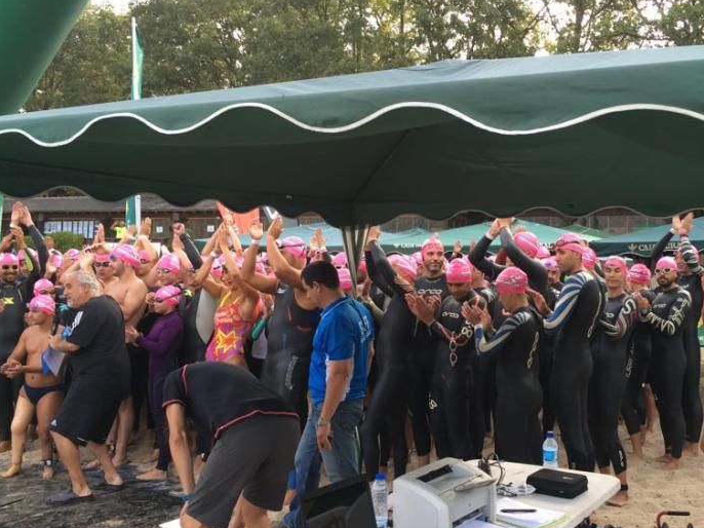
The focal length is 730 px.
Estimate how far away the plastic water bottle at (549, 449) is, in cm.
427.3
